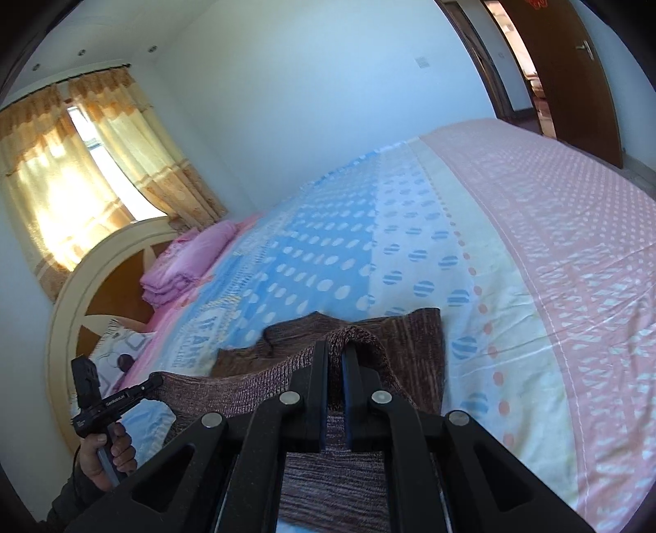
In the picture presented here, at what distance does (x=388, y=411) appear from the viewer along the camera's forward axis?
6.9 cm

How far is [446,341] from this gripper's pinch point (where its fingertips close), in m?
0.182

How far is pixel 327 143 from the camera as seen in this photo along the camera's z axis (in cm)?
194.6

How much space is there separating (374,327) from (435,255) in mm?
159

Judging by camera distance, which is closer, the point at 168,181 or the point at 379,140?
the point at 168,181

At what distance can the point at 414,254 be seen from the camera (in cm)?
39.7

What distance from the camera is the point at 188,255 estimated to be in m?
1.124

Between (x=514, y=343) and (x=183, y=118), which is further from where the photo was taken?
(x=183, y=118)

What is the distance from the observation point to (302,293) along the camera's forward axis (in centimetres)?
49.5

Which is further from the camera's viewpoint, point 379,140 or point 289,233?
point 379,140

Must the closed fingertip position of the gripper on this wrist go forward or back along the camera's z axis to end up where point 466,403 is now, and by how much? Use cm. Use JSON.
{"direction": "forward", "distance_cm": 6.1}

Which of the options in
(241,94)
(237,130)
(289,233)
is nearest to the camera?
(289,233)

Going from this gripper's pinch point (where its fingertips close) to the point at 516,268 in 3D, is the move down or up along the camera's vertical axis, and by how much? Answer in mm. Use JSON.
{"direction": "up", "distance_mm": 54}

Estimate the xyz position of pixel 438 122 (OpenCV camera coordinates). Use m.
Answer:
(0.891, -1.317, 1.632)

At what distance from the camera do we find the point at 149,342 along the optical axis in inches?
32.03

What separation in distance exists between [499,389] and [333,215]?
646mm

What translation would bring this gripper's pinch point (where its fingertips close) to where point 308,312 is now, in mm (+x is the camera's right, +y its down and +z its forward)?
(-39, 16, 304)

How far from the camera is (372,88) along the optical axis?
5.144 feet

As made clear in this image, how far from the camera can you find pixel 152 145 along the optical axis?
1319mm

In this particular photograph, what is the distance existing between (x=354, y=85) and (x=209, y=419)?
223.5 centimetres

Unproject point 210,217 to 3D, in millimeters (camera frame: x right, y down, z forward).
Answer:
(-912, -494, 1726)

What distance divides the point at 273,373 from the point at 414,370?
14.5 centimetres

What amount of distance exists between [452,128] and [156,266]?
1.693 m

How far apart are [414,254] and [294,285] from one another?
0.861 feet

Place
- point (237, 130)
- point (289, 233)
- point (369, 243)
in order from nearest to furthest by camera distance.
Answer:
point (369, 243)
point (289, 233)
point (237, 130)

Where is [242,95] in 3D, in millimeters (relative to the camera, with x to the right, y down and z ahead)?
(-790, -1684, 1708)

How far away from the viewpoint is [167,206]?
4.538ft
